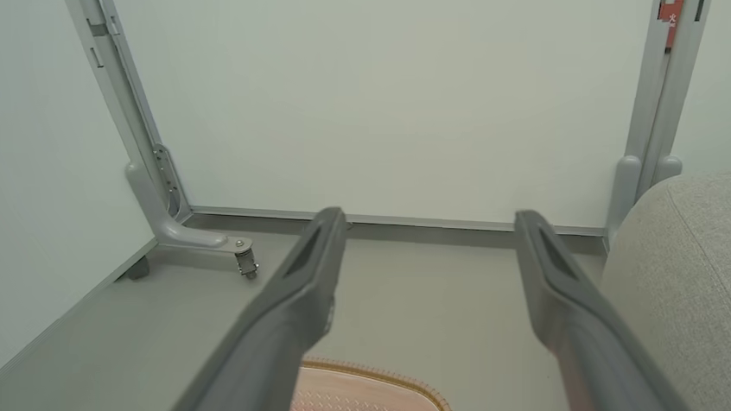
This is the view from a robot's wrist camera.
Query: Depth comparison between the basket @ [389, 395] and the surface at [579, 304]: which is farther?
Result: The basket @ [389, 395]
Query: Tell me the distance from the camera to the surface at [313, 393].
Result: Approximately 54 centimeters
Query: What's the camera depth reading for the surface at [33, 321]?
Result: Approximately 71 centimeters
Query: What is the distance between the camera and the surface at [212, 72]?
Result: Approximately 85 centimeters
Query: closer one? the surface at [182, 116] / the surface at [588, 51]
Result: The surface at [588, 51]
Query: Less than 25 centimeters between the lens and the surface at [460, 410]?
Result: Nope
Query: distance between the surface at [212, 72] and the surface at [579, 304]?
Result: Approximately 89 centimeters
